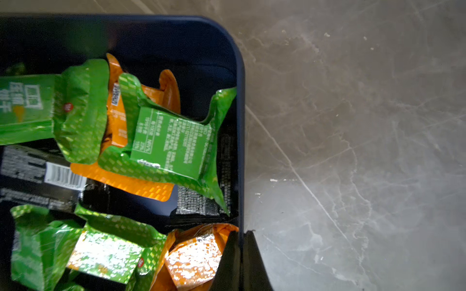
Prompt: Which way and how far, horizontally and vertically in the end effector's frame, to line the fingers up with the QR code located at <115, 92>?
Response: Left 73 millimeters, then up 71 millimeters.

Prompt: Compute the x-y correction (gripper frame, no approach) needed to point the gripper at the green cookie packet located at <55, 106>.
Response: Left 110 millimeters, then up 64 millimeters.

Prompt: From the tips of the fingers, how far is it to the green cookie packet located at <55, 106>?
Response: 131 millimeters.

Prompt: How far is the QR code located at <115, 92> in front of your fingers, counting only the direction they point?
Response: 39 millimeters.

